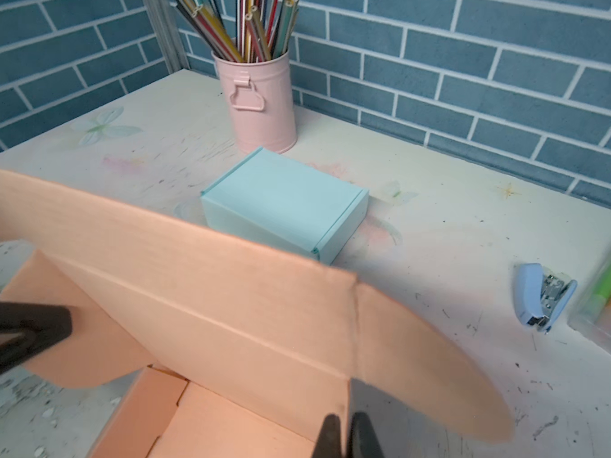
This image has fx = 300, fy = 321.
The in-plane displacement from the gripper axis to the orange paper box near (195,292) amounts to 0.046m to the left and 0.034m up.
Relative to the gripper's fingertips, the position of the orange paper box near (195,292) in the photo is higher.
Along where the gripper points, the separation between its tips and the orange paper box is 0.021m.
